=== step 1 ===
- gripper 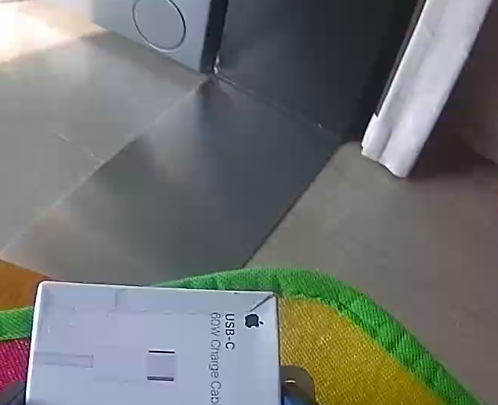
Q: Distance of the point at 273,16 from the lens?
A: Its depth is about 106.7cm.
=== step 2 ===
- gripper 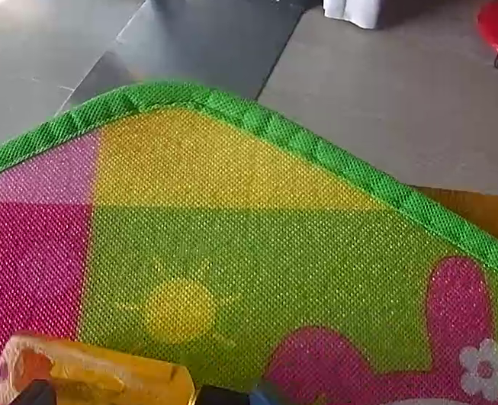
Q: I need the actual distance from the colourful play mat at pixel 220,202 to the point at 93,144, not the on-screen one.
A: Around 5.9cm, point to point.
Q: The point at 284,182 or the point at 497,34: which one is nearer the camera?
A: It looks like the point at 284,182 is nearer.
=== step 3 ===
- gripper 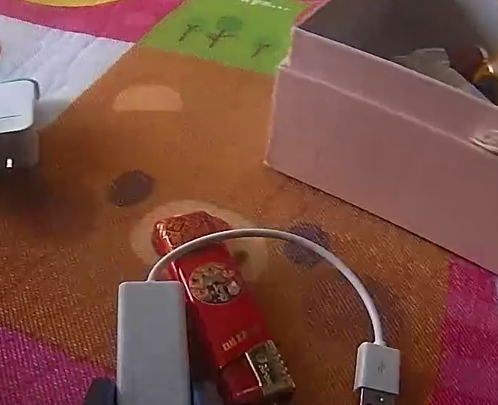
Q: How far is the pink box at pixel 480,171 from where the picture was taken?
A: It's about 20.3cm away.
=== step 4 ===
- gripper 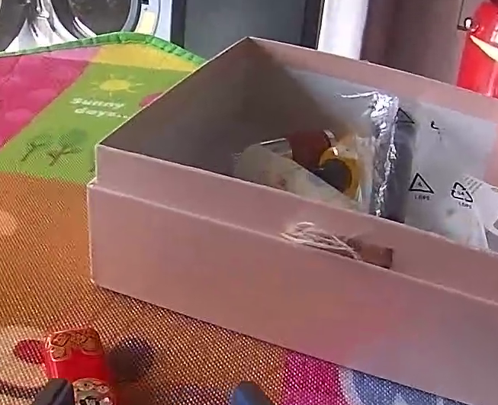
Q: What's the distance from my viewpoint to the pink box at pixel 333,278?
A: Around 20.3cm.
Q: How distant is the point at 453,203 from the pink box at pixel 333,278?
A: Best guess: 9.9cm.
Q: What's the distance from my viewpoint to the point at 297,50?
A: About 36.7cm.
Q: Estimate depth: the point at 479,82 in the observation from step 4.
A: The point at 479,82 in the observation from step 4 sits about 113.4cm away.
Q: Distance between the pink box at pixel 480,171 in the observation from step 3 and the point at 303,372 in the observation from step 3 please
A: I get 9.9cm.
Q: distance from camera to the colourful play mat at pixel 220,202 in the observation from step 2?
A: About 21.9cm from the camera.
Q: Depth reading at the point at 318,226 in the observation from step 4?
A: Maybe 19.7cm.
